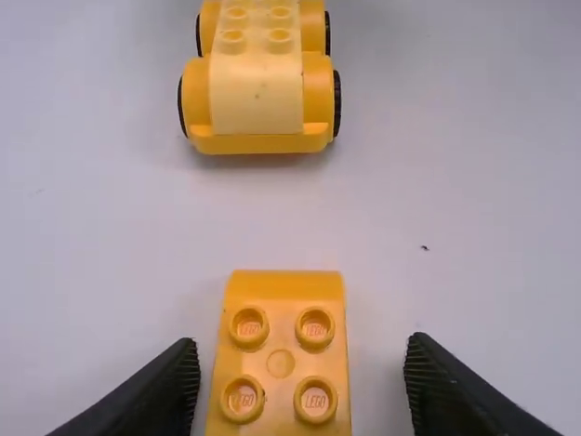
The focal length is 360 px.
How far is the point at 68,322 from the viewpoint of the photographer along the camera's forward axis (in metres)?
0.11

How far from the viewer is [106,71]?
7.43 inches

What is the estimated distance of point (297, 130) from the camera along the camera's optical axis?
13.0cm

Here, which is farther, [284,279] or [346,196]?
[346,196]

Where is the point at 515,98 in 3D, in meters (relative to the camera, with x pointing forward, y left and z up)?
(0.171, -0.108, 0.058)

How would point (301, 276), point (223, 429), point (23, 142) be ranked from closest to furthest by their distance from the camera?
point (223, 429), point (301, 276), point (23, 142)

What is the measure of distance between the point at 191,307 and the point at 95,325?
2.9 centimetres

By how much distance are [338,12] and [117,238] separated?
184mm

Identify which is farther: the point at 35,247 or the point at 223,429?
the point at 35,247

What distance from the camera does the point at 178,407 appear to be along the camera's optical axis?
8.1 centimetres

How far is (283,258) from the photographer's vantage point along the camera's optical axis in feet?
0.41

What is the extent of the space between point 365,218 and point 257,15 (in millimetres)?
89

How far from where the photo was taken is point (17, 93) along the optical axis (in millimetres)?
179

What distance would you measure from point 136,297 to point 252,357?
5.2 cm

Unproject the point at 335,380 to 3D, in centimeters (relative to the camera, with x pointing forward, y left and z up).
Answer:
(8.1, -1.0, -3.7)

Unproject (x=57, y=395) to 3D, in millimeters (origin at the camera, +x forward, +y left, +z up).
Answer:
(101, 65, -49)

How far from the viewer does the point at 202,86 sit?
13.1 cm

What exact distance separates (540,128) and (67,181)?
203 mm

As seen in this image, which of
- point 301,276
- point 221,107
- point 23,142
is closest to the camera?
point 301,276

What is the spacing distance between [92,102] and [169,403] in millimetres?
152

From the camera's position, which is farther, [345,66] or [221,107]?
[345,66]

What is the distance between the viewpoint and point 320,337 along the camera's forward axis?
8.7 cm

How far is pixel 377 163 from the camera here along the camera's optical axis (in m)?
0.15
